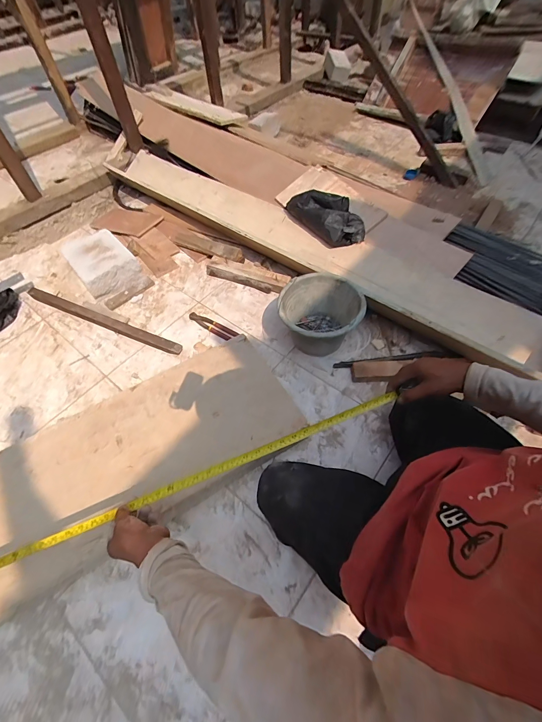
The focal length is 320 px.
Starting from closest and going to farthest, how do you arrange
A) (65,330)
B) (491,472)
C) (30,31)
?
(491,472), (65,330), (30,31)

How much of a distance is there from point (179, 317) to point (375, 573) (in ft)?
3.06

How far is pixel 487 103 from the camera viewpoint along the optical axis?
165.8 centimetres

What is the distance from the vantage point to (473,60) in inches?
69.12

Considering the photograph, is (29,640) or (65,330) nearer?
(29,640)

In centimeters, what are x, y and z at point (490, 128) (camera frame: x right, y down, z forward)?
(118.1, -125.1, 170.8)

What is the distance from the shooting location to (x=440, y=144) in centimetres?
165.2

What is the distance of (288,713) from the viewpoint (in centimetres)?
22.5

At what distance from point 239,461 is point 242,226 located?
1.03 meters

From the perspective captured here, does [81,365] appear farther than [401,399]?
Yes

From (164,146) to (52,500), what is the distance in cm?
169.7

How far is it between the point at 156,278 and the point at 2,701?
1149 millimetres

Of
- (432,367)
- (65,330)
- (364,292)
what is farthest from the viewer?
(65,330)

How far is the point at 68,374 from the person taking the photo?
1.00m

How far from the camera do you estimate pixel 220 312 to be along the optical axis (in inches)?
44.19

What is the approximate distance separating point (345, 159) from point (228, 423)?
163.3cm

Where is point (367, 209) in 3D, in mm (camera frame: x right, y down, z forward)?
(367, -572, 1200)

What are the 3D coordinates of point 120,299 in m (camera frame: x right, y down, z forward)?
(-0.553, -0.224, 1.164)

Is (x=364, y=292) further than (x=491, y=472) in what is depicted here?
Yes

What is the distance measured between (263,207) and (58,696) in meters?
1.47

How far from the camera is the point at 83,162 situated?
184.9cm

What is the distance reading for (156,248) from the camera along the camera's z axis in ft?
4.31

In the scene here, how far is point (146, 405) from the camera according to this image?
0.84 metres
